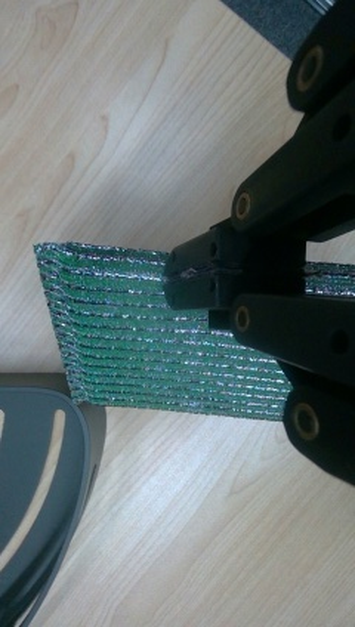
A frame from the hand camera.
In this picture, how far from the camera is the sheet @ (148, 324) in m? roughly 0.133 meters
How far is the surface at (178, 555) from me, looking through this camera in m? roughly 0.211 meters
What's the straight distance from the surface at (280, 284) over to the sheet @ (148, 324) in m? roughly 0.065 meters
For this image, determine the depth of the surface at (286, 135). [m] roughly 0.212 meters
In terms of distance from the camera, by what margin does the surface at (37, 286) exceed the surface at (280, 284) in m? roughly 0.130 meters
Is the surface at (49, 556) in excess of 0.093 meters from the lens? yes
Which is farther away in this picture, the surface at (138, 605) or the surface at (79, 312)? the surface at (138, 605)
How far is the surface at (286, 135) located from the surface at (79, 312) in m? roughly 0.183 meters
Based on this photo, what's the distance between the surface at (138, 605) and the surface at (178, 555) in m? roughly 0.042 meters
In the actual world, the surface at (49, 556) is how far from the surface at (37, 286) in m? roughly 0.178 meters
